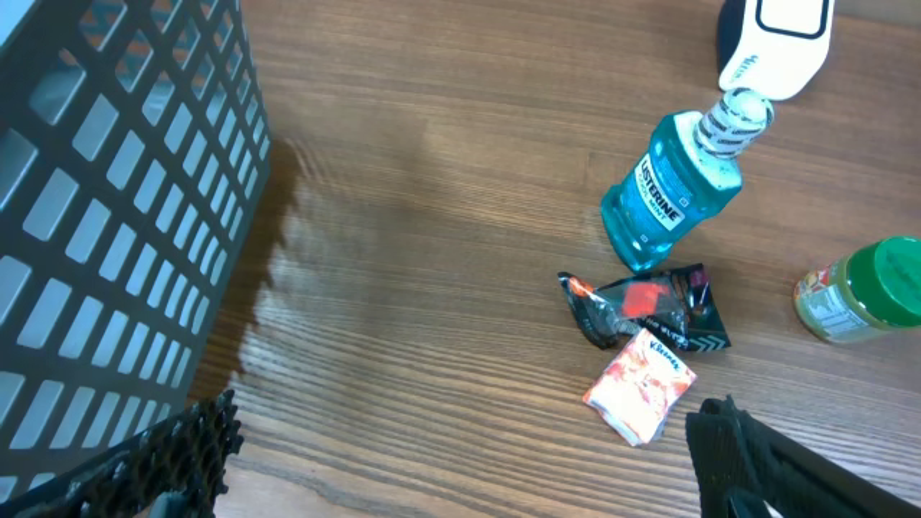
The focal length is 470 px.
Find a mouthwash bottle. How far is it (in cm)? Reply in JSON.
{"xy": [682, 182], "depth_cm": 31.5}
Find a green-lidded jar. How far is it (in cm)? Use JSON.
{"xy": [855, 295], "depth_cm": 35.4}
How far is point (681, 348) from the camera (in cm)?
37.6
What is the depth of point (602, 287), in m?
0.397
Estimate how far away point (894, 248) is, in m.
0.349
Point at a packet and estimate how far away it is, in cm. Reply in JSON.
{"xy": [648, 379], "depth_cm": 34.7}
